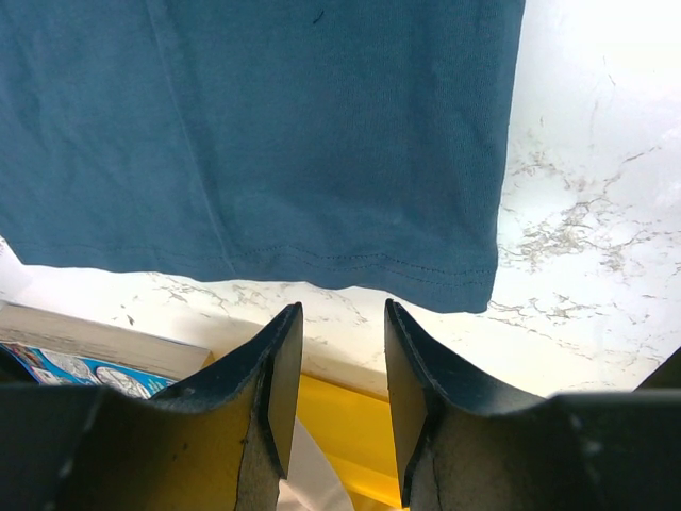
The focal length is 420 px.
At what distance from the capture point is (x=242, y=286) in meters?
0.255

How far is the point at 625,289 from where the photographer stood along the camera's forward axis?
182 mm

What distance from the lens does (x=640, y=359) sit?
20.6cm

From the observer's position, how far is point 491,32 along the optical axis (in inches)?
5.03

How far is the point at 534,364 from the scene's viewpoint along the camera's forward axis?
9.06 inches

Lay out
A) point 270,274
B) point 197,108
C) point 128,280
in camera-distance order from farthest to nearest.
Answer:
point 128,280
point 270,274
point 197,108

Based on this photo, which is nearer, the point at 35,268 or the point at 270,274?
the point at 270,274

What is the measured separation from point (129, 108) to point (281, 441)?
0.539 ft

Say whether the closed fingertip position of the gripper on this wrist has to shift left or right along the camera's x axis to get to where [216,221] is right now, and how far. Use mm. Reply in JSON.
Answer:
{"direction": "left", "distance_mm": 63}

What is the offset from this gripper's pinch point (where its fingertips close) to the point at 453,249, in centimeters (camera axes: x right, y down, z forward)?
(4.9, -2.2, 3.3)

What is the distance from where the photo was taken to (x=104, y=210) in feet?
0.786

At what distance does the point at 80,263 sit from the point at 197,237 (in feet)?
0.360

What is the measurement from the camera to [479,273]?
0.185m

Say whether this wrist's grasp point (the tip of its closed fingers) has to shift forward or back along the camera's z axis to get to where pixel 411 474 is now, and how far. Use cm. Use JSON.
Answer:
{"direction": "back", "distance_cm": 6.4}

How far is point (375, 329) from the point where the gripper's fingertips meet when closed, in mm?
102

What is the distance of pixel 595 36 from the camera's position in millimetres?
125

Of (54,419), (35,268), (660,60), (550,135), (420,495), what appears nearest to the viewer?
(54,419)

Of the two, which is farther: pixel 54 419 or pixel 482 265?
pixel 482 265

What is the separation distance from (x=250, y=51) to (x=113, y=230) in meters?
0.153

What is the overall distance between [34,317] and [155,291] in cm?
14.7

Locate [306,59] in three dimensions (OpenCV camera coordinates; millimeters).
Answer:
(-14, -72, 150)

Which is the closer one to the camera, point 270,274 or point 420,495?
point 420,495

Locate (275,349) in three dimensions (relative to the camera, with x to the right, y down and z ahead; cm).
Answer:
(-1.7, 2.2, 9.8)

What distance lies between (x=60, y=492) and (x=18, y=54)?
226mm

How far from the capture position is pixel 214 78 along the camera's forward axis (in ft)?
0.538

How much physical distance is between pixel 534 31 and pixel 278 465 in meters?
0.144

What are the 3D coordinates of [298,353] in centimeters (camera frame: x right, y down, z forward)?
(-1.5, 3.1, 13.2)
